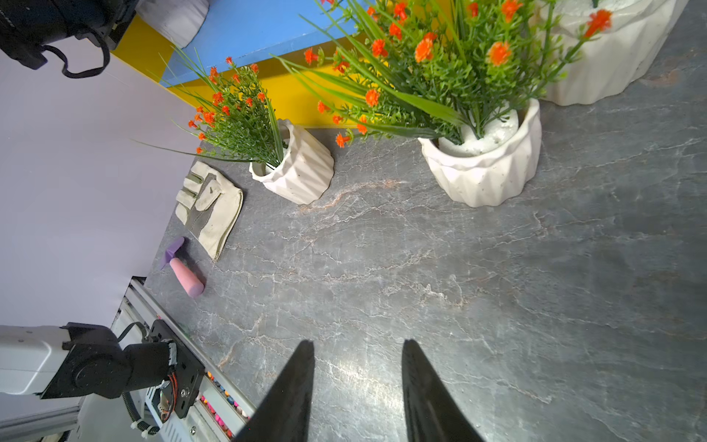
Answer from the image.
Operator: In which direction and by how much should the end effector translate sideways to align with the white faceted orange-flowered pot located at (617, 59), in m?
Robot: 0.186 right
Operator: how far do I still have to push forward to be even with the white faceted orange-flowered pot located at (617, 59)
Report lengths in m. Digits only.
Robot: 0.144
